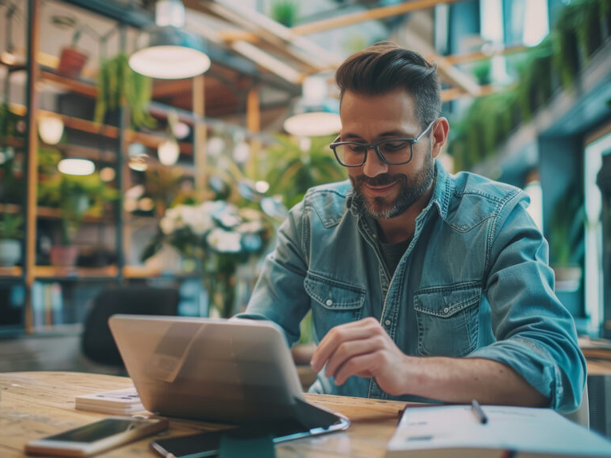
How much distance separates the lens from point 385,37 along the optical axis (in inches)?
359

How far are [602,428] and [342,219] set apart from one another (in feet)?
2.68

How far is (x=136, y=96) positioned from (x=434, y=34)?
558cm

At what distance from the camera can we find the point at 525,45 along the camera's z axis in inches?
200

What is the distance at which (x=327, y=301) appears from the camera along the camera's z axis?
156 cm

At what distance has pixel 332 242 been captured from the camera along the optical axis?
1605mm

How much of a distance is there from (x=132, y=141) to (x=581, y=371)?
19.0 feet

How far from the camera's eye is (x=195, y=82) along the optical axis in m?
6.79

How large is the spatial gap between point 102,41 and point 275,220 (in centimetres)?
272

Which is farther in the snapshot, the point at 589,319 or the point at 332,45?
the point at 332,45

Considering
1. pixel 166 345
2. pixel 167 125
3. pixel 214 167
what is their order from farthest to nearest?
pixel 167 125 → pixel 214 167 → pixel 166 345

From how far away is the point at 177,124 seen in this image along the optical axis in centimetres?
657

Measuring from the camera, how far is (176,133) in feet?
21.3

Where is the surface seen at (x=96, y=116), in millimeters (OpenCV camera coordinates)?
(-1819, -982, 5052)

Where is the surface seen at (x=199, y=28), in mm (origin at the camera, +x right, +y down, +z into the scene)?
(-925, -1750, 5067)

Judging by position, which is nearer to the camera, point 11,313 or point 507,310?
point 507,310

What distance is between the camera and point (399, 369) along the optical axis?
96cm

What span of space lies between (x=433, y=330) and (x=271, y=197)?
7.76 feet

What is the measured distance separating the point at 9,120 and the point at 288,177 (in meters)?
2.09

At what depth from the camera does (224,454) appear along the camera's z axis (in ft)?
2.54

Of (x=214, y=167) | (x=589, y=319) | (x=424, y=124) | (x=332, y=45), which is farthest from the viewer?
(x=332, y=45)

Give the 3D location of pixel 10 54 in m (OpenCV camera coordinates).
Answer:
(-2.27, -1.34, 4.48)

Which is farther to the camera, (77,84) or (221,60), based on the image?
(221,60)
